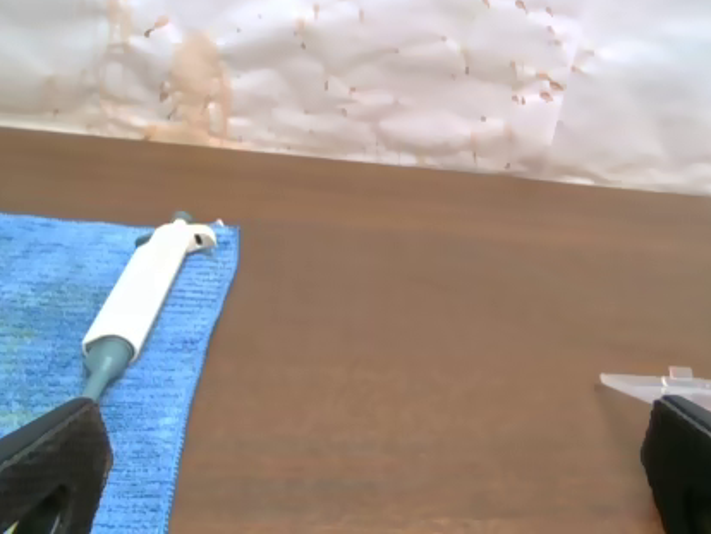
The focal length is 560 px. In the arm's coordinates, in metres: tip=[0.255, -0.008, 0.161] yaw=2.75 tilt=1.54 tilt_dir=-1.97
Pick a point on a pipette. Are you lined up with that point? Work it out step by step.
Pipette: pixel (143, 303)
Going straight down, the gripper lands: below the image
Offset right in the image ≈ -0.127 m
Offset up in the image ≈ 0.197 m
Image right, in the arm's axes = (cos(yaw), sin(yaw)) = (cos(2.75), sin(2.75)) = (-0.924, 0.382)
Image up, in the arm's axes = (-sin(yaw), cos(yaw)) = (-0.382, -0.924)
Move = offset right × image right + offset up × image up = -0.127 × (-0.924, 0.382) + 0.197 × (-0.382, -0.924) = (0.042, -0.231) m
Target = tip + move = (0.255, -0.008) + (0.042, -0.231) = (0.297, -0.239) m
Distance to move = √(0.042² + (-0.231)²) = 0.235 m
Lined up (within 0.02 m)? 0.235 ≥ 0.02, so no
